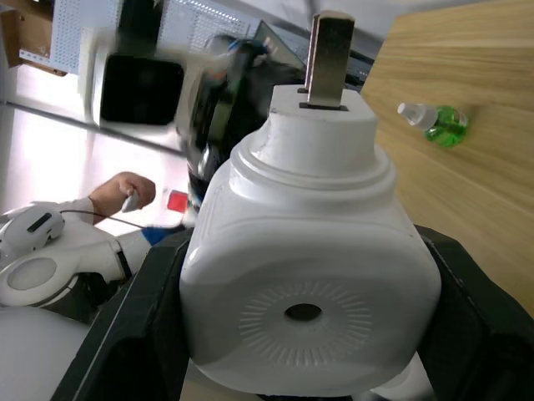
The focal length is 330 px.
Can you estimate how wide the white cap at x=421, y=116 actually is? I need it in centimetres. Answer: 2.5cm
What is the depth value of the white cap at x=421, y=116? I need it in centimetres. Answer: 36.2cm
